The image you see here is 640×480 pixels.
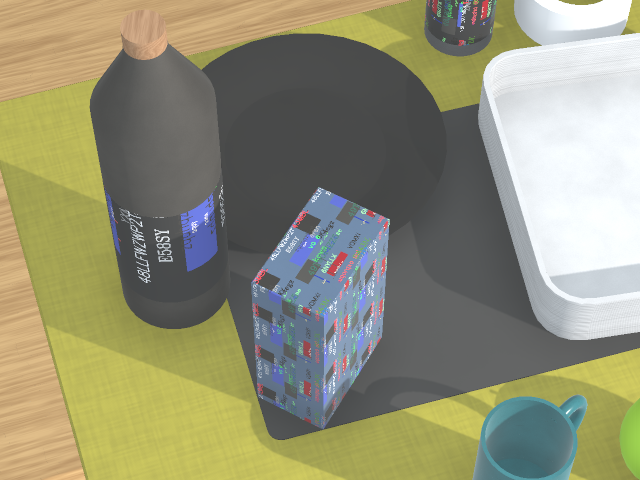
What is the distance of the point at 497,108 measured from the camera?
1.427 metres

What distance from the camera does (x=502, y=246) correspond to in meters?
1.348

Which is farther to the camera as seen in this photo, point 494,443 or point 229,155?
point 229,155

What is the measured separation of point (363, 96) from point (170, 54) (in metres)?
0.366

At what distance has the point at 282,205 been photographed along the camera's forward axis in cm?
136.6

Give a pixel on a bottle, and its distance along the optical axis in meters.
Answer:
[162,177], 1.135 meters

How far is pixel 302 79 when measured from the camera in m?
1.440

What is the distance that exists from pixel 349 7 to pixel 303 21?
0.273 feet

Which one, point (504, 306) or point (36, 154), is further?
point (36, 154)

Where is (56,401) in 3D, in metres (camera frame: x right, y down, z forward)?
(-0.373, 0.229, 2.305)

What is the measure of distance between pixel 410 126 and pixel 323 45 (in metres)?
0.116

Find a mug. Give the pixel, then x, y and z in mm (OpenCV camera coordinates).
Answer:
[529, 439], at (155, 148, 1207)

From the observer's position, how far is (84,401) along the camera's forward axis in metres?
1.267

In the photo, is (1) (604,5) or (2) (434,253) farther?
(1) (604,5)

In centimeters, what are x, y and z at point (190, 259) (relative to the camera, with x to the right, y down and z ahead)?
(-9.8, 1.5, 122.7)

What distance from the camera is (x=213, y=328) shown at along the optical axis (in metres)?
1.304

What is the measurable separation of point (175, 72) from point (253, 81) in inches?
13.54

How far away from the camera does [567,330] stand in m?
1.288

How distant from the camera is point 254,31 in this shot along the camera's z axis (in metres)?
2.698
